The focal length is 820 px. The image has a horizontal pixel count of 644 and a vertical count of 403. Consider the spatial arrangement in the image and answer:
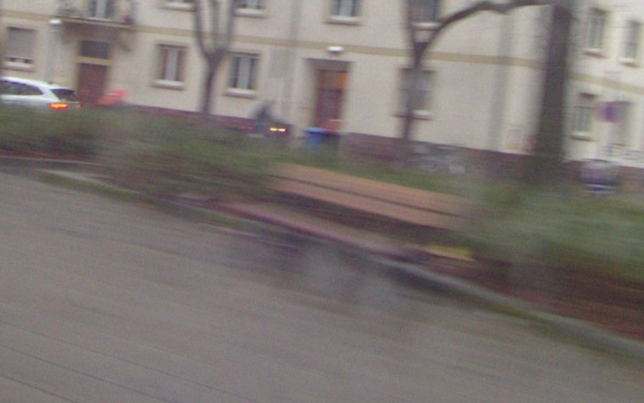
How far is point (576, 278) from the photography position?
6.48 m

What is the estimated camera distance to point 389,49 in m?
29.5

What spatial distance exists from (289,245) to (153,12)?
25474mm

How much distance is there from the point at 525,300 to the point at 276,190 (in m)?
3.24

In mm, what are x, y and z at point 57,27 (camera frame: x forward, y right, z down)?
(29327, -9860, -6183)

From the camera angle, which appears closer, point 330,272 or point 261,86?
point 330,272

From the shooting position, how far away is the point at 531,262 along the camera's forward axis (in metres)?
6.89

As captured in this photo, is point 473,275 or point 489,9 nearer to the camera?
point 473,275

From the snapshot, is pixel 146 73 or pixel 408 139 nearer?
pixel 408 139

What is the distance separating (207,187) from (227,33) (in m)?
18.7

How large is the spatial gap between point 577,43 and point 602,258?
615 cm

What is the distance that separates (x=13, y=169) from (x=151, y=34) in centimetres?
2084

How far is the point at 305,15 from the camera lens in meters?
30.4

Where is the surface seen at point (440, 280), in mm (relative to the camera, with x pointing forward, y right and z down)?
(6930, 950, 608)

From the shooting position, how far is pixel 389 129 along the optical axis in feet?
97.3

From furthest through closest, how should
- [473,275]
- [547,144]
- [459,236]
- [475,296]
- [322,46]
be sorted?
[322,46] > [547,144] > [459,236] > [473,275] > [475,296]

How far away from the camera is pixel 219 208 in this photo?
29.9 feet

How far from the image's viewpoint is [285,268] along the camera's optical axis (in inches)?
284

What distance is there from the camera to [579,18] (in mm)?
11649

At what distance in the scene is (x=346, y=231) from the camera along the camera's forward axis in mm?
7567

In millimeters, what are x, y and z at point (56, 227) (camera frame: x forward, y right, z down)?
(7861, -2605, 247)

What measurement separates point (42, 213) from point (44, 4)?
25993 mm

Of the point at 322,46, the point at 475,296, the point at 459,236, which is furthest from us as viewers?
the point at 322,46
